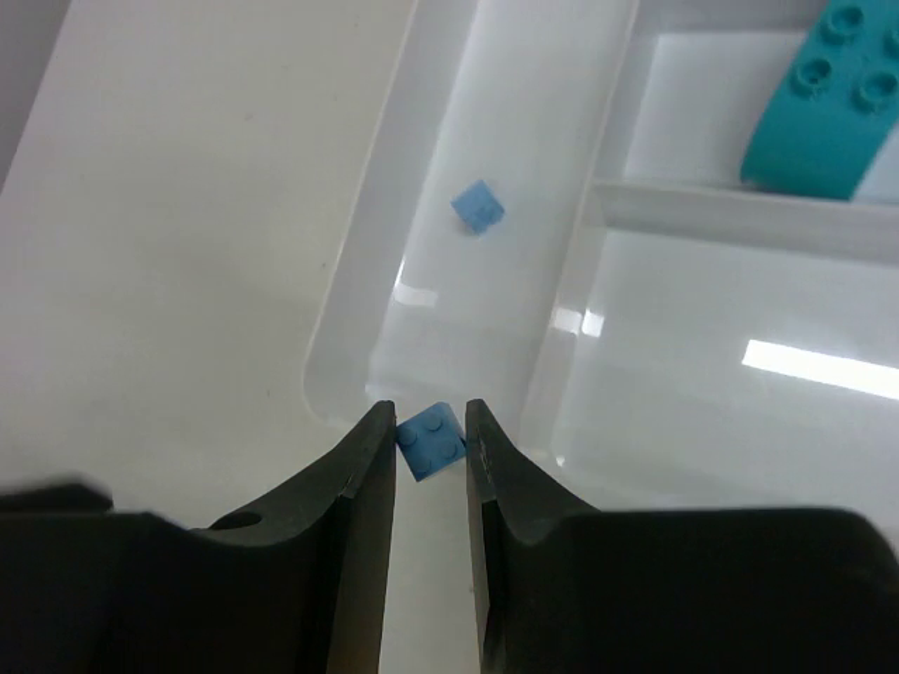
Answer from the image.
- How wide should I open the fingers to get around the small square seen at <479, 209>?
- 15 mm
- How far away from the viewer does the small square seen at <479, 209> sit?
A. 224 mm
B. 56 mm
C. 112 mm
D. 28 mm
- A
